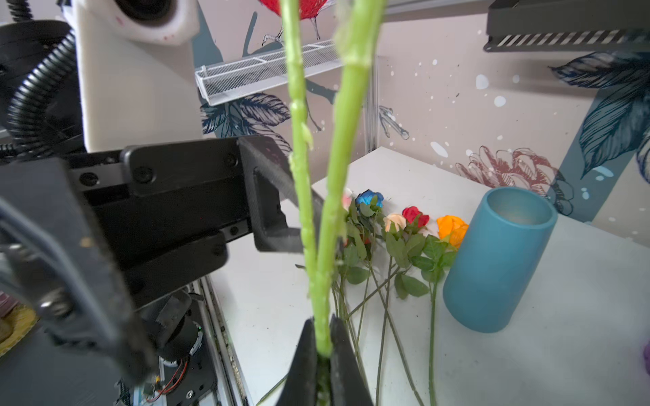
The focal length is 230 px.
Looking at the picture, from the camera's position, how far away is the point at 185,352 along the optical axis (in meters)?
0.391

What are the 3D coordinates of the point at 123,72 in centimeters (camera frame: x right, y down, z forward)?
(-8.3, -4.9, 9.4)

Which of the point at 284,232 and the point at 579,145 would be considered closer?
the point at 284,232

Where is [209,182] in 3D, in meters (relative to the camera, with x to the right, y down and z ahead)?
(-0.062, -0.009, 0.123)

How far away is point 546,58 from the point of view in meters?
0.456

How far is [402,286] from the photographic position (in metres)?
0.443

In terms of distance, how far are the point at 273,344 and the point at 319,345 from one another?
39.4 cm

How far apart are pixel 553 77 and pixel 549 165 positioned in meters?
0.176

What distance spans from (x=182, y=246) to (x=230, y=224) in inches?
1.16

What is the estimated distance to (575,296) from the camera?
1.264 feet

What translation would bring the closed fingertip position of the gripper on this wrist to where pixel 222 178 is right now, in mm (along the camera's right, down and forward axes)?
(-56, -61, 34)

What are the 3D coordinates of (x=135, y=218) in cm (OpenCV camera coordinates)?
(-8.5, 0.8, 10.2)

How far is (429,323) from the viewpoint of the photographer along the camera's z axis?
390mm

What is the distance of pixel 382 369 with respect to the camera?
35.0cm

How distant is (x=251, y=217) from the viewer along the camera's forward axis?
0.465 feet

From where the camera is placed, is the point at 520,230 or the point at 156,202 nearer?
the point at 156,202

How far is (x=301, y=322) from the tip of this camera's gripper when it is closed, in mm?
372

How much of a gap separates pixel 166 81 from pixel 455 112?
713 mm

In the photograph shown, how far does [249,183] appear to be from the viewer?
0.433 feet

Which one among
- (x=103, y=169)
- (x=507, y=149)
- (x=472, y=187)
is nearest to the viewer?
(x=103, y=169)

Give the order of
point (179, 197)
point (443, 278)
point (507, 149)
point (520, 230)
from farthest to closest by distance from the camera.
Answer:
1. point (507, 149)
2. point (443, 278)
3. point (520, 230)
4. point (179, 197)

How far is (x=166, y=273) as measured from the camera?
0.366 feet

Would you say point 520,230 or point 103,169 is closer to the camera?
point 103,169

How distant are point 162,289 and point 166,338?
312 millimetres

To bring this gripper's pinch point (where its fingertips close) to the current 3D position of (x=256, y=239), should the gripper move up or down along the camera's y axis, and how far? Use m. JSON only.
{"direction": "up", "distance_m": 0.027}

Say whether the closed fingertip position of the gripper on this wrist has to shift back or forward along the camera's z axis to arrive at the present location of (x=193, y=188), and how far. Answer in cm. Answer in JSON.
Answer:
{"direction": "forward", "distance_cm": 2.4}

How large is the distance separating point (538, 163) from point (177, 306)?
0.785 metres
